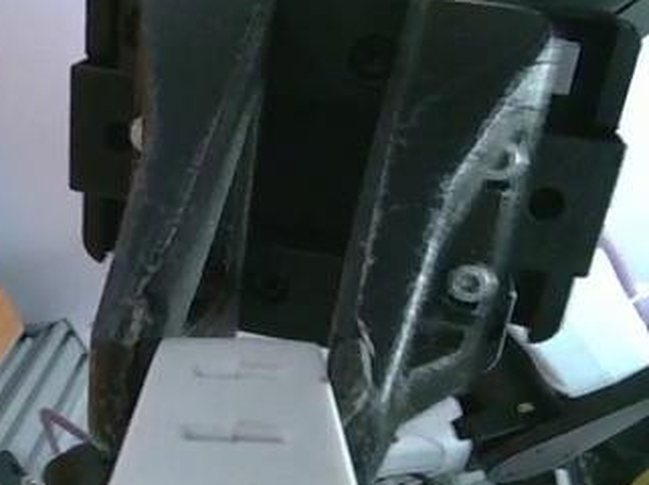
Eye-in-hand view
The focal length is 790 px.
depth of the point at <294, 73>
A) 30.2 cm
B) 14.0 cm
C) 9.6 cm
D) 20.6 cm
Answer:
B) 14.0 cm
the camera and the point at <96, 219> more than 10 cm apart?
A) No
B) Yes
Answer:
B) Yes
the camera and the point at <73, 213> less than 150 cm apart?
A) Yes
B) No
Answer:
A) Yes
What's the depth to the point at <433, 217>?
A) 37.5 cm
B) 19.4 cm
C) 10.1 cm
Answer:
C) 10.1 cm
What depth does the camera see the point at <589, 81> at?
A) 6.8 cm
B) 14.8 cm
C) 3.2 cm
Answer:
B) 14.8 cm
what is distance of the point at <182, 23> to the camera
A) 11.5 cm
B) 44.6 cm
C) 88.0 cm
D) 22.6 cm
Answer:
A) 11.5 cm
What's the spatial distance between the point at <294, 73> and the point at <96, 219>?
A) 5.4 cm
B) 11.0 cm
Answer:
A) 5.4 cm
